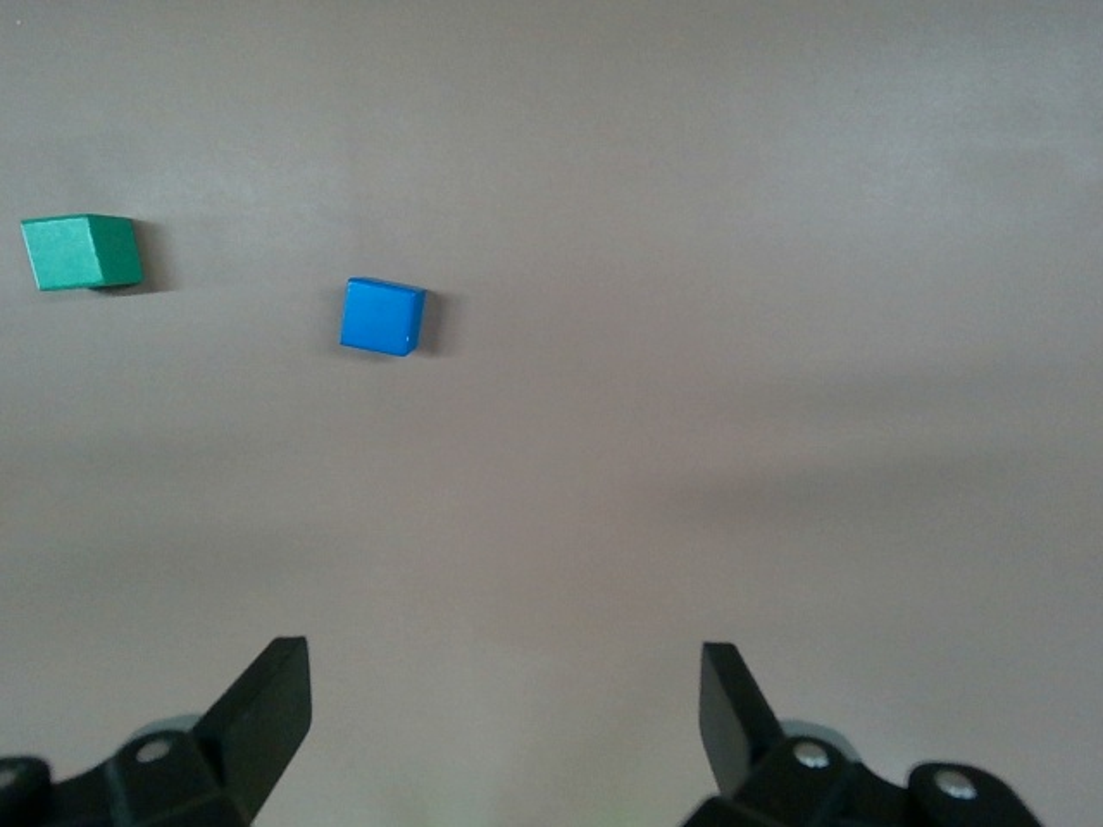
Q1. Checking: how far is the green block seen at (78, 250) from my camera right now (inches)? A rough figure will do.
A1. 18

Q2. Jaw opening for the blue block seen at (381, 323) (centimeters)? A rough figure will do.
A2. 5

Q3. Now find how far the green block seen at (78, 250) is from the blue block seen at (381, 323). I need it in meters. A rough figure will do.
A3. 0.22

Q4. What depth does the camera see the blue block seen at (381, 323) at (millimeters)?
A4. 482

